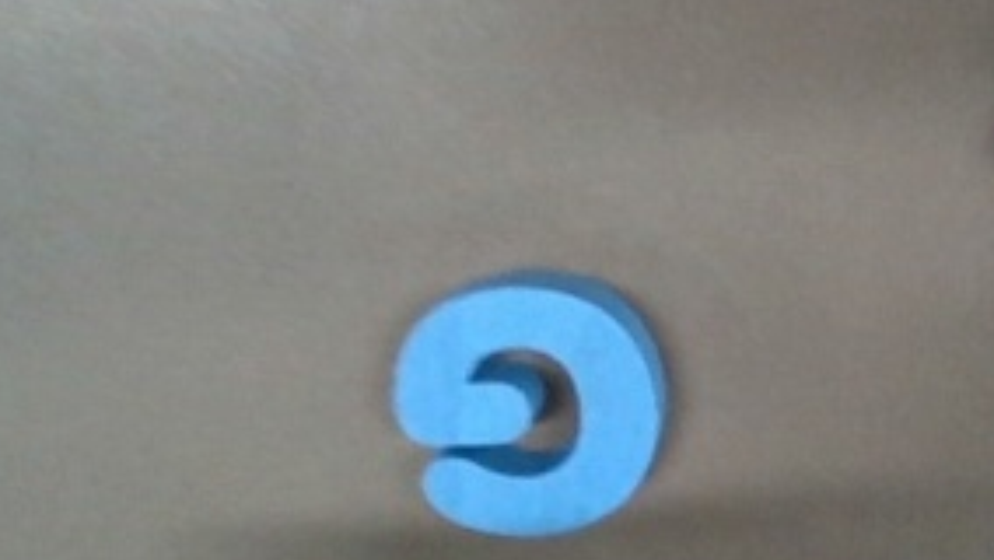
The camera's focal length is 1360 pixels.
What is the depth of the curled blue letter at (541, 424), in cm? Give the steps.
Real span ≈ 3.2 cm
Edges: (490, 282), (579, 526)
Span in pixels = √((579 − 490)² + (526 − 282)²) = 260 px
Distance from the camera = focal length × real span / span in pixels = 1360 × 3.2 / 260 = 16.7 cm
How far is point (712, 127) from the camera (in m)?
0.160
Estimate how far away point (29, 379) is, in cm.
17.2
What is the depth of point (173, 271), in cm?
16.8
